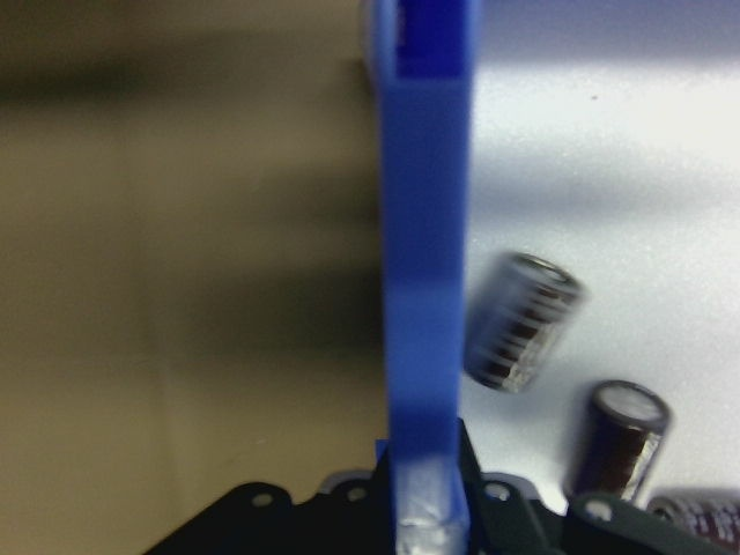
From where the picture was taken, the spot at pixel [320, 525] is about 10.2 cm away.
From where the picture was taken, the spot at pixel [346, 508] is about 10.5 cm away.
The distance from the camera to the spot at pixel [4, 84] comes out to 20.8 cm.
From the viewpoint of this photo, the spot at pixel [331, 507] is 10.6 cm away.
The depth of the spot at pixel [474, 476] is 11.9 cm.
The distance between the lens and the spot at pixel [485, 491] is 11.2 cm.
